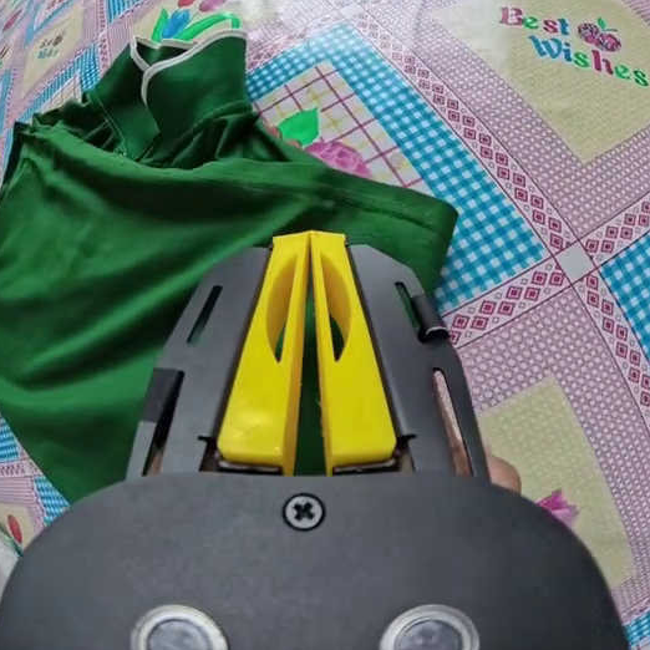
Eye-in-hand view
* **the point at (492, 300) z-depth:** 7.0 inches
* **the point at (597, 428) depth from viewpoint:** 6.1 inches
* **estimated depth of the point at (296, 137):** 8.6 inches
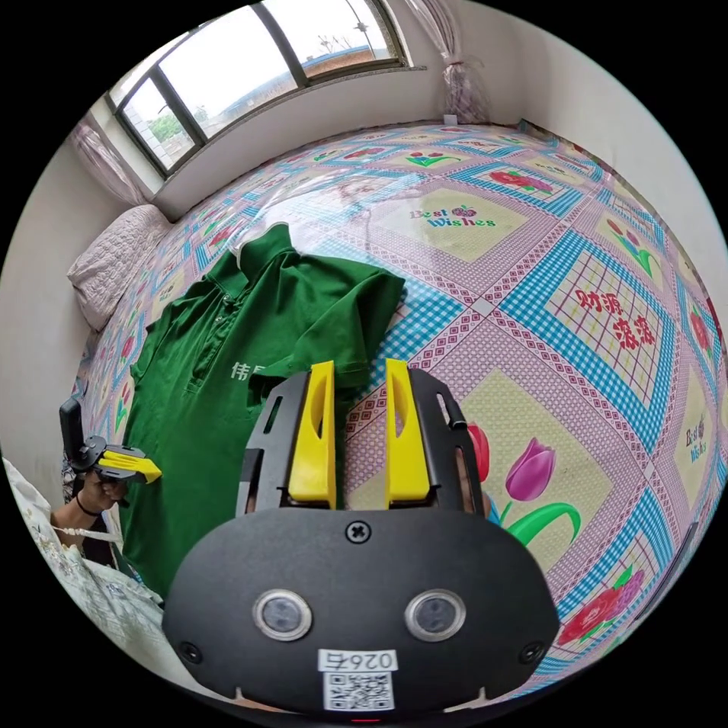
* **the point at (472, 354) z-depth:** 6.6 inches
* **the point at (407, 492) depth from viewpoint:** 2.3 inches
* **estimated depth of the point at (558, 380):** 5.3 inches
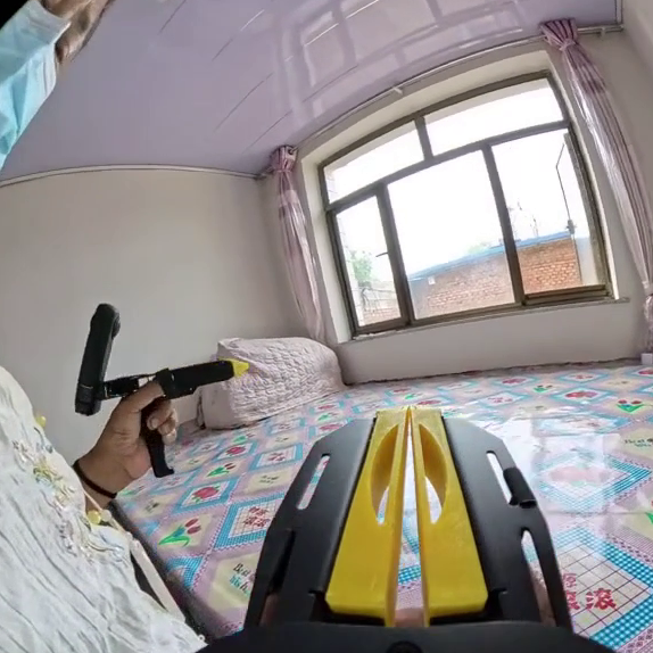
* **the point at (218, 295) z-depth:** 101.2 inches
* **the point at (555, 197) depth from viewpoint:** 67.2 inches
* **estimated depth of the point at (388, 272):** 100.5 inches
